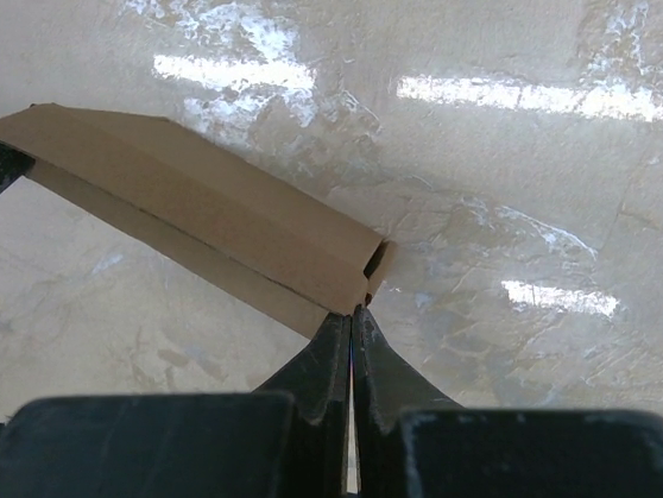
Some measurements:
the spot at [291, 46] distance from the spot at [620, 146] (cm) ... 15.7
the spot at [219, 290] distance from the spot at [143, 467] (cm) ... 23.2
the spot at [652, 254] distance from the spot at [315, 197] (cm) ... 16.2
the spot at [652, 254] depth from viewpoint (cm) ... 20.7
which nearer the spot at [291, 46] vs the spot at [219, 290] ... spot at [291, 46]
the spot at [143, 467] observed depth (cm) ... 3.1
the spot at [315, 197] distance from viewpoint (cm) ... 23.6
